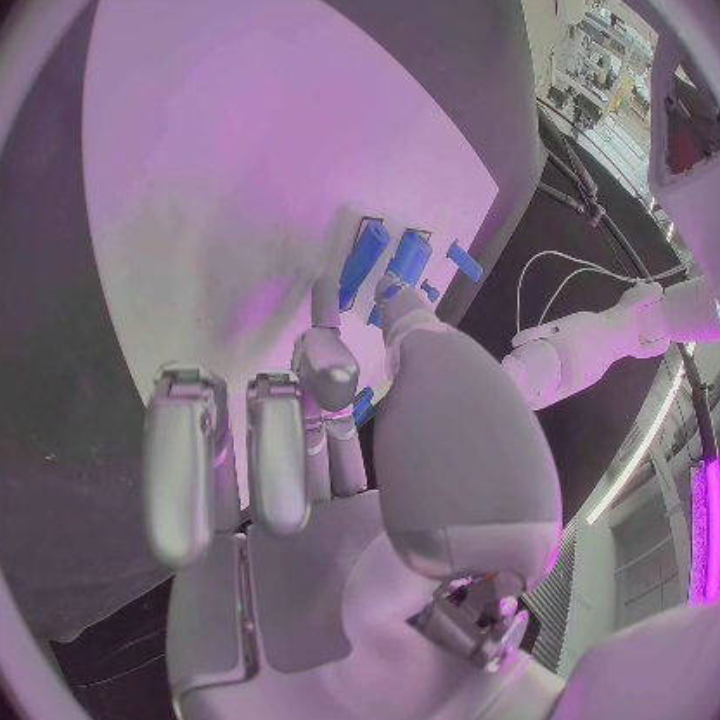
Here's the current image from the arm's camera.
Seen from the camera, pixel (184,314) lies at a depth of 8.1 cm.
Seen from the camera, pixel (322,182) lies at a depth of 9.4 cm.
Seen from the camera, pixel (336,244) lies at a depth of 12.4 cm.
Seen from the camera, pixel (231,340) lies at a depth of 10.9 cm.
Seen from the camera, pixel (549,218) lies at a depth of 52.2 cm.
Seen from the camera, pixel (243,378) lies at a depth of 13.2 cm.
